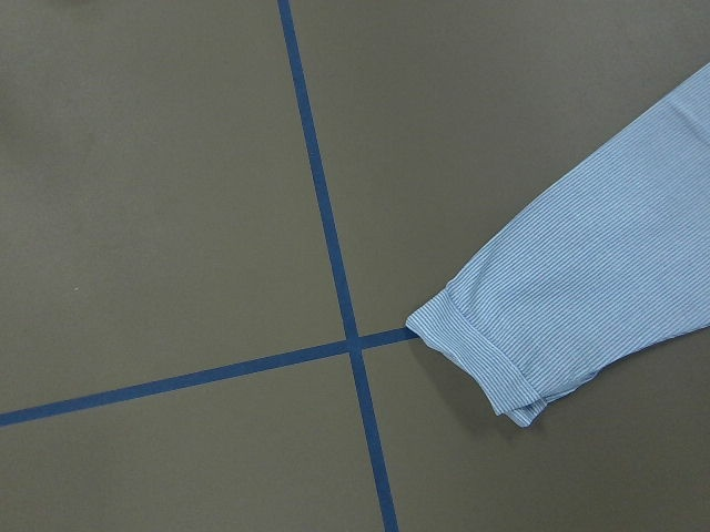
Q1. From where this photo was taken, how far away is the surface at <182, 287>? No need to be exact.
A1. 0.42 m

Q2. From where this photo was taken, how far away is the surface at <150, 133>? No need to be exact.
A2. 0.45 m

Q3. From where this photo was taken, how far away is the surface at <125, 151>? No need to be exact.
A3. 0.45 m

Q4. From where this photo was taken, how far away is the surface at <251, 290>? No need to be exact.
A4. 0.42 m

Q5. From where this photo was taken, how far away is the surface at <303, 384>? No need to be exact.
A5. 0.40 m

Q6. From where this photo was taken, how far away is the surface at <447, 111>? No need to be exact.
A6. 0.43 m

